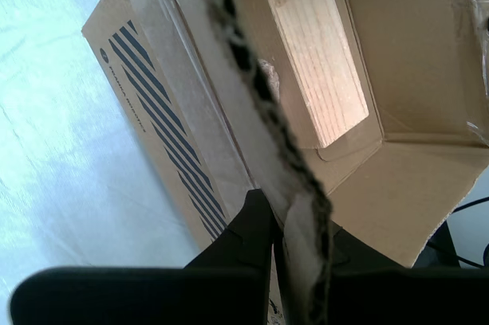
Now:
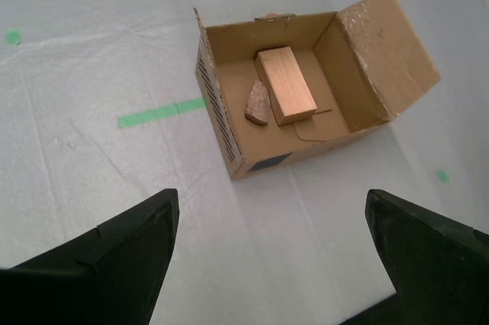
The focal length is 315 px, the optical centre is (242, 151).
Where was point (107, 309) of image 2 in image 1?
on the gripper
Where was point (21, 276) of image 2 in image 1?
on the gripper
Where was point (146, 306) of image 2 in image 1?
on the gripper
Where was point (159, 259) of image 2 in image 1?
on the gripper
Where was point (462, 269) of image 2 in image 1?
on the gripper
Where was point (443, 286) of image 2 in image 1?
on the gripper
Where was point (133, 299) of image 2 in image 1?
on the gripper
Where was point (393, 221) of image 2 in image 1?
on the gripper
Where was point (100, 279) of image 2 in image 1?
on the gripper
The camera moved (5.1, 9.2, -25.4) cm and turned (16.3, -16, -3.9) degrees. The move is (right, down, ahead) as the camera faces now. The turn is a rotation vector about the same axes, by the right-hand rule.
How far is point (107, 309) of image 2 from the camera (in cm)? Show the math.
In image 1: it moves with the camera, so can't triangulate
Depth by eye ≈ 6.1 cm
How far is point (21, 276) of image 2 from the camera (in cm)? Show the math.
In image 1: it moves with the camera, so can't triangulate
Depth by eye ≈ 4.0 cm
